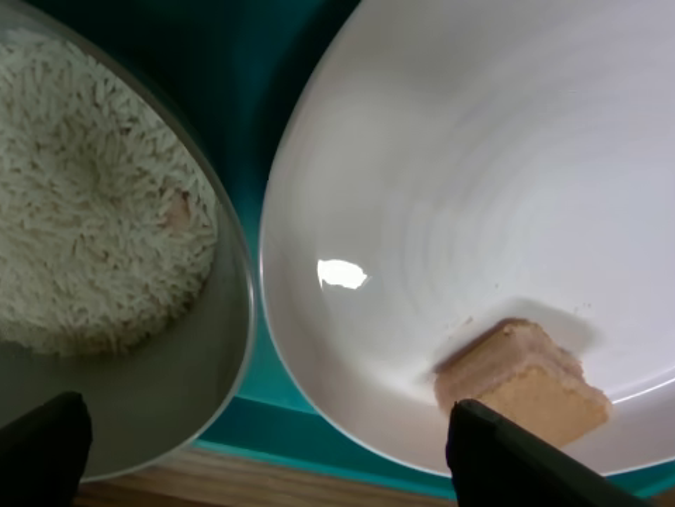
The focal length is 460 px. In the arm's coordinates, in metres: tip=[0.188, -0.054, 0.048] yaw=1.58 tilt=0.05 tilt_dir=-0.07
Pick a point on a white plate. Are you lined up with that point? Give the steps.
White plate: pixel (495, 182)
Where the gripper would land: (267, 315)
Error right in the image ≈ 0.062 m
Error up in the image ≈ 0.032 m
Image right, in the arm's axes = (cos(yaw), sin(yaw)) = (cos(1.58), sin(1.58)) = (-0.009, 1.000)
Image up, in the arm's axes = (-sin(yaw), cos(yaw)) = (-1.000, -0.009)
Move = error right * image right + error up * image up = 0.062 * (-0.009, 1.000) + 0.032 * (-1.000, -0.009) = (-0.033, 0.062) m
New position = tip + move = (0.188, -0.054) + (-0.033, 0.062) = (0.155, 0.008) m
Distance to move = sqrt((-0.033)^2 + 0.062^2) = 0.070 m
Lined up (within 0.02 m)? 0.070 >= 0.02, so no
